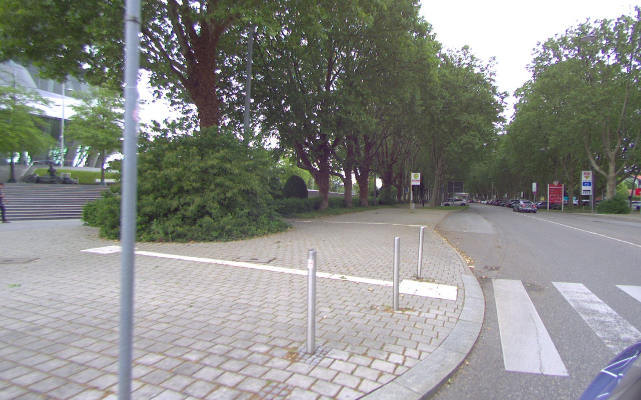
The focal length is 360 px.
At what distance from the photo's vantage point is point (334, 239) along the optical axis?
35.2ft

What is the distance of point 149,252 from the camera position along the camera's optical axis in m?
8.34

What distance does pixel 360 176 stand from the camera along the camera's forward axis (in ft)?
135

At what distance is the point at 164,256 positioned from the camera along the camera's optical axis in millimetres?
7895

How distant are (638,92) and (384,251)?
39.7 metres

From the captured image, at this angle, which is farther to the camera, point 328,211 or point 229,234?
point 328,211

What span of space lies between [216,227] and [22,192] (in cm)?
2124

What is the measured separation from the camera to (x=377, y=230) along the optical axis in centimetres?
1404

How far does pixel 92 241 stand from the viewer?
9.82 metres

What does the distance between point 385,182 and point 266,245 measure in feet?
150

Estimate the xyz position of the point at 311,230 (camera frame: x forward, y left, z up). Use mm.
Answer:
(13499, 340, -1094)

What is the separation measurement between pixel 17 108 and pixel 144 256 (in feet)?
121

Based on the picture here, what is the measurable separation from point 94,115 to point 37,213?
54.7ft

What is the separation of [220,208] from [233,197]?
1.80ft

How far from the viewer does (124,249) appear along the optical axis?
865 centimetres

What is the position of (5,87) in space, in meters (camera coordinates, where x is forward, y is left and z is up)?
(34.17, 29.78, 10.23)

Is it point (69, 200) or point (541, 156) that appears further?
point (541, 156)

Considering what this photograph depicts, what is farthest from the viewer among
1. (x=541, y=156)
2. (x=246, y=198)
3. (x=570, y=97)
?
(x=541, y=156)

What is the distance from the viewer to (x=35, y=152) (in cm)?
3551

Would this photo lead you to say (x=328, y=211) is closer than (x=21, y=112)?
Yes

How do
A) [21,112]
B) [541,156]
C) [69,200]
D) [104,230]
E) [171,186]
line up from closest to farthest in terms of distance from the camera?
[104,230], [171,186], [69,200], [21,112], [541,156]

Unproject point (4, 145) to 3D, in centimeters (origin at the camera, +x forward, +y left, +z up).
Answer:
(2789, 2430, 406)

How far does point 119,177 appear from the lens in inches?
443
